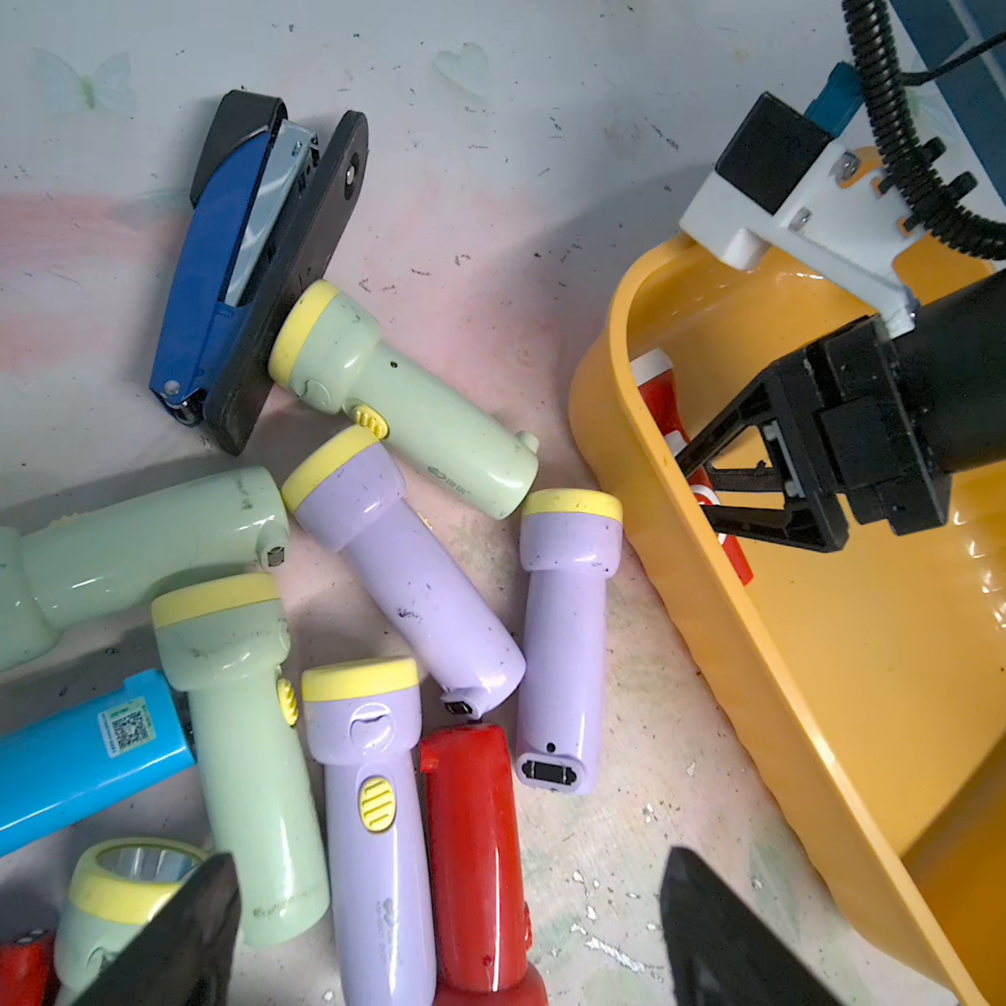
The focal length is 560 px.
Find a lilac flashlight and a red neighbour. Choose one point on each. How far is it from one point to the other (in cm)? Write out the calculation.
Lilac flashlight: at (377, 827), depth ≈ 20.3 cm
Red neighbour: at (477, 854), depth ≈ 21.6 cm
Offset in the image plane ≈ 4.0 cm
Depth offset = 21.6 − 20.3 = 1.3 cm
Distance = √(offset in the image plane² + depth offset²) = √(4.0² + 1.3²) = 4.2 cm
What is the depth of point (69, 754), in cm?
18.8
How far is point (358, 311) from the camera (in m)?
0.232
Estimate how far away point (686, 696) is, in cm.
29.0
